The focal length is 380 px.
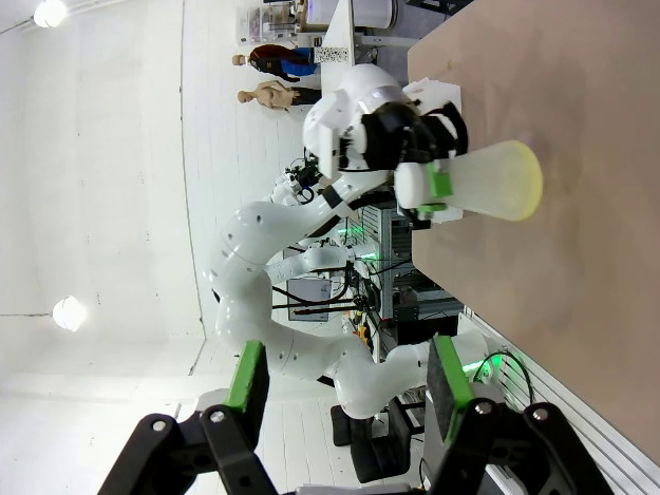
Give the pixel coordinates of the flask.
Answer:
(491, 181)

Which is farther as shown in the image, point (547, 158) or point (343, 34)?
point (343, 34)

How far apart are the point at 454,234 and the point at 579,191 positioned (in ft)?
1.228

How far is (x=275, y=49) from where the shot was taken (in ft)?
12.371

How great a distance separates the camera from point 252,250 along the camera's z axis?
63.6 centimetres

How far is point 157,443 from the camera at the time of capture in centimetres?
8.9

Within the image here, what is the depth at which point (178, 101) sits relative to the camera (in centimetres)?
408.0

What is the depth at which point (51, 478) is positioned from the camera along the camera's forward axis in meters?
2.239

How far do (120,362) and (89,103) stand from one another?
3228 mm

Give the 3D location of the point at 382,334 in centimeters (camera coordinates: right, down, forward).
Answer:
(32.6, 53.4, 230.9)

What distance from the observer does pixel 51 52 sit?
3539 mm

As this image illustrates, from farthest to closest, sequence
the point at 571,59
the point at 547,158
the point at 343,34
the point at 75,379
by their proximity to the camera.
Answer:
the point at 75,379 → the point at 343,34 → the point at 547,158 → the point at 571,59

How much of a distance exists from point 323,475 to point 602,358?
2.957 metres

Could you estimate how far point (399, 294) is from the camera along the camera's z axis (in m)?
2.234

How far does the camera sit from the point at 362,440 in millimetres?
2538

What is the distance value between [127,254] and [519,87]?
4.792 metres

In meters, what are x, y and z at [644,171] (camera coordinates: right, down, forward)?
(0.324, -0.080, 0.293)

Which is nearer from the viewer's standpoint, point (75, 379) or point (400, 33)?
point (400, 33)
